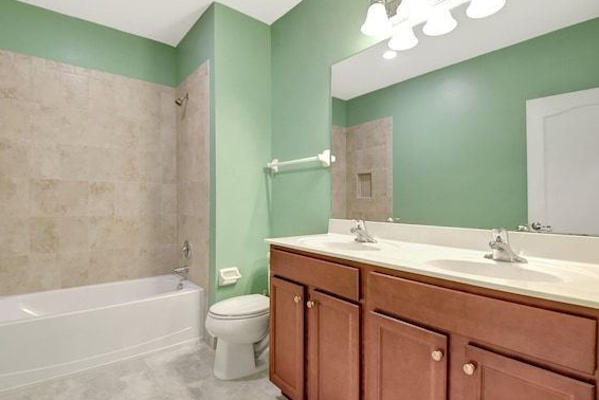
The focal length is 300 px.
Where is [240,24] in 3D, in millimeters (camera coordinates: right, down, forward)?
(-456, -1354, 2315)

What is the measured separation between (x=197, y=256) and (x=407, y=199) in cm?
169

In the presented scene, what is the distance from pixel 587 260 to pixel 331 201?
1246 mm

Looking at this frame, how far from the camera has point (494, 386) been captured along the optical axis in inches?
33.7

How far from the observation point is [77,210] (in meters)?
2.41

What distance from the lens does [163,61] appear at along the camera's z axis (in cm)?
282

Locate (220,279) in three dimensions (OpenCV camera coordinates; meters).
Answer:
(-0.58, 0.58, 2.20)

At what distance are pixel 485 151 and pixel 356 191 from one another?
29.0 inches

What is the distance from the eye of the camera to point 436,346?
0.97 metres

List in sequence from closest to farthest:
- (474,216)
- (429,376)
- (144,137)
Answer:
(429,376)
(474,216)
(144,137)

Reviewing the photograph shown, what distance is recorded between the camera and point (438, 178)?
154cm

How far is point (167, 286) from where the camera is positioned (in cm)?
270

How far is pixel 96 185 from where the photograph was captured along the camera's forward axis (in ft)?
8.18

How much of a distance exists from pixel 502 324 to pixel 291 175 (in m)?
1.68

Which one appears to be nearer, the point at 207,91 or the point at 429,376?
the point at 429,376

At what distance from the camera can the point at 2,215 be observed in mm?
2131

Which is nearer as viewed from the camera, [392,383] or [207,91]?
[392,383]

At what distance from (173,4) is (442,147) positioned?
2167 millimetres

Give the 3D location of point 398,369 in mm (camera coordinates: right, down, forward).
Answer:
(346, 596, 1082)

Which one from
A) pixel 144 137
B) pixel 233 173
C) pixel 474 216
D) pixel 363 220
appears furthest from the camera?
pixel 144 137

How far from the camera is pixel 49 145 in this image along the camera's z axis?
2301mm

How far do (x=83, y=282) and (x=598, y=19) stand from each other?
3399 mm

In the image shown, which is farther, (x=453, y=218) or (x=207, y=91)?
(x=207, y=91)
